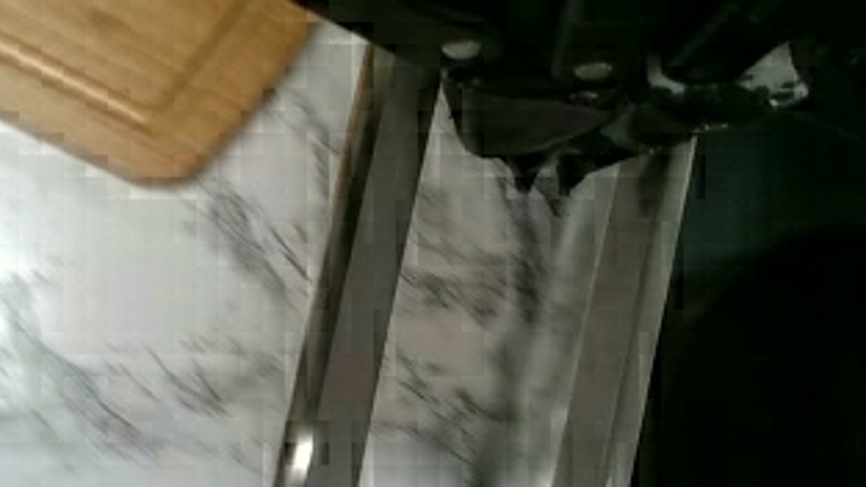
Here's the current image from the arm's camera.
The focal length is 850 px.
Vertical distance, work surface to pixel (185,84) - 0.7 in
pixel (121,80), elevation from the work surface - 0.7 in
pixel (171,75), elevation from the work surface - 0.7 in
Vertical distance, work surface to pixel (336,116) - 0.0 in
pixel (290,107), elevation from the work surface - 0.0 in
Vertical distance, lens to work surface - 12.8 in
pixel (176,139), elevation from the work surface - 0.7 in
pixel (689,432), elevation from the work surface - 3.5 in
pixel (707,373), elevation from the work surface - 3.5 in
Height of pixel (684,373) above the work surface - 3.5 in
